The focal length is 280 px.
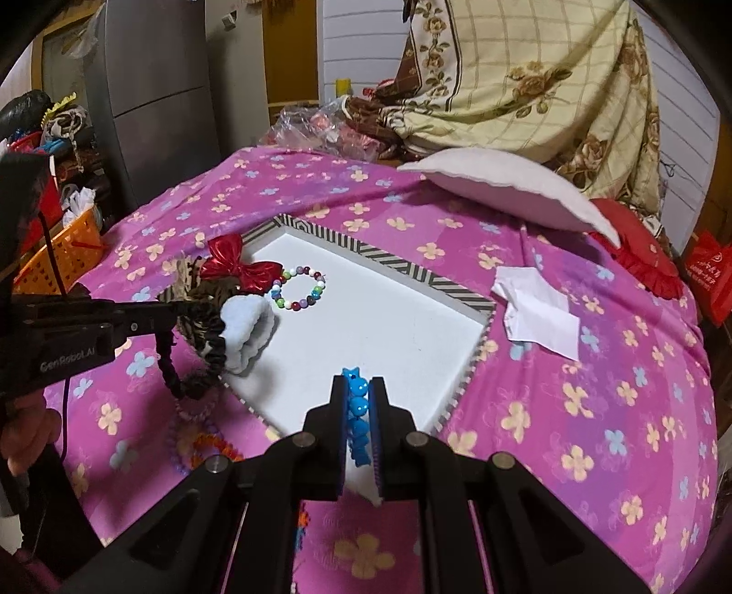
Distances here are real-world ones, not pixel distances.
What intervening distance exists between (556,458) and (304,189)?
0.617 meters

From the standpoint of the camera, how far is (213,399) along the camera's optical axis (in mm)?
236

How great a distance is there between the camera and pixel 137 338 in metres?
0.284

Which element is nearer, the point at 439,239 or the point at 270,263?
the point at 270,263

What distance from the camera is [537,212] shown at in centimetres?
40.0

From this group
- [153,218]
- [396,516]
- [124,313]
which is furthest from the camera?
[153,218]

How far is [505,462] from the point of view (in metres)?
0.063

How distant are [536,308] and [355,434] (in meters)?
0.285

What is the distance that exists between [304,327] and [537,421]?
0.261 m

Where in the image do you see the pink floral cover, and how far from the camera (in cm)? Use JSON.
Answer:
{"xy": [571, 412], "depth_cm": 21.5}

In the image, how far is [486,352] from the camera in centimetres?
27.2

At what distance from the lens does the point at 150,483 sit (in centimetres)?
17.1

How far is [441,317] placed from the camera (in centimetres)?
30.2

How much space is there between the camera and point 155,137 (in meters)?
0.840

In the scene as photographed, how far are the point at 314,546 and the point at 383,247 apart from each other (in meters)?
0.370

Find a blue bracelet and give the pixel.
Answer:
(357,406)

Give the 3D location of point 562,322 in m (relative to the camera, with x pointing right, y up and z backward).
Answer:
(0.259, -0.013, -0.276)

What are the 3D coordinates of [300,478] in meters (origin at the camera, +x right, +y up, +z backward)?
(-0.015, -0.046, -0.067)

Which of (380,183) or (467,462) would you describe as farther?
(380,183)
